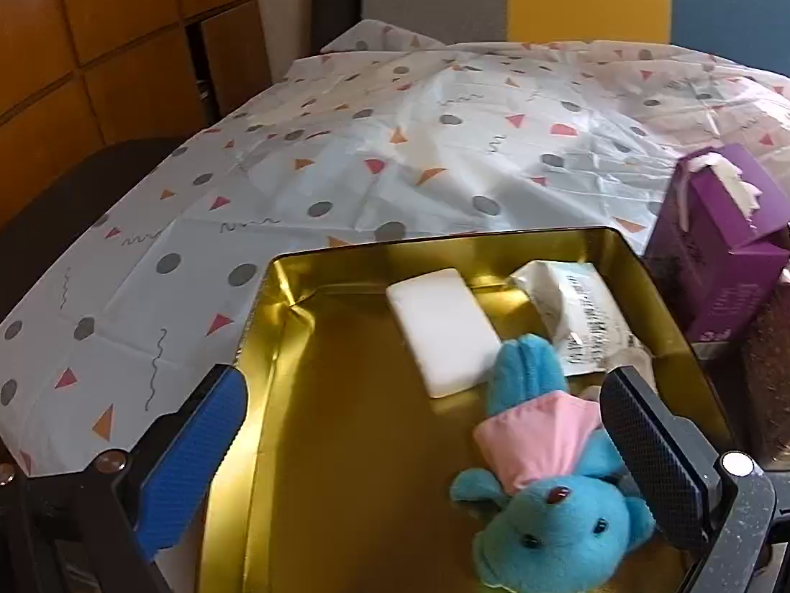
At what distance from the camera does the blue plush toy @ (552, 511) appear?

Close to 15.4 centimetres.

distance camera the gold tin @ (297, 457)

25.0 centimetres.

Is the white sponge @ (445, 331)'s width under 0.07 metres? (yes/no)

yes

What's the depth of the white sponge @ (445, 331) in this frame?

Approximately 29.5 centimetres.

